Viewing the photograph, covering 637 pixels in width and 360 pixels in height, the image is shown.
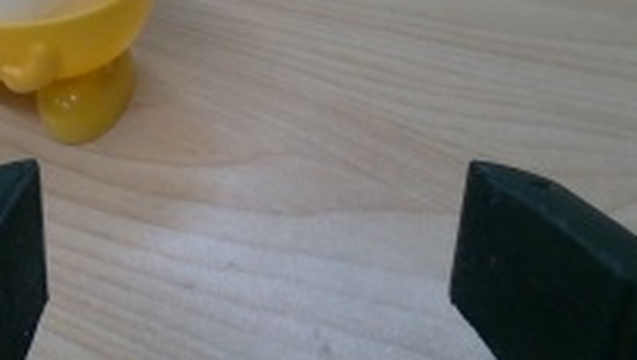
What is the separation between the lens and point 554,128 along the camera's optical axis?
0.713 ft

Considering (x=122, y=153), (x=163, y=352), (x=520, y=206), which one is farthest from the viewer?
(x=122, y=153)

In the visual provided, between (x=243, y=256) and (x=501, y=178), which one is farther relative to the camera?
(x=243, y=256)

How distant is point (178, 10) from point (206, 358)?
149 millimetres

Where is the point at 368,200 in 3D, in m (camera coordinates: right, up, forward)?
(0.013, -0.006, 0.203)

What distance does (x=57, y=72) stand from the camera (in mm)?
192

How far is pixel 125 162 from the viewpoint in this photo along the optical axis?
21.6cm

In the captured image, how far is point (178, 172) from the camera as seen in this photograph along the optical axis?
0.695 feet

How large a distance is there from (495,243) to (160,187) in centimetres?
13.1

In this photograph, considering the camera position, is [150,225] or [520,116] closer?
[150,225]

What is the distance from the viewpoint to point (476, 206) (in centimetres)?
10.5

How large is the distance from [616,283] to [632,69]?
0.173 m

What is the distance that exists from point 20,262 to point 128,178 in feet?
0.416

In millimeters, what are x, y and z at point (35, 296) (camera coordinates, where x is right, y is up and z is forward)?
(-41, -17, 92)

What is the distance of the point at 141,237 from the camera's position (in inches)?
7.73

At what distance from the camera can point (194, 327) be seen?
0.583ft

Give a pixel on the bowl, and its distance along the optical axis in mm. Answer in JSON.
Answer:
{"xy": [94, 41], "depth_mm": 186}

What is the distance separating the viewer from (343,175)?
0.686 feet
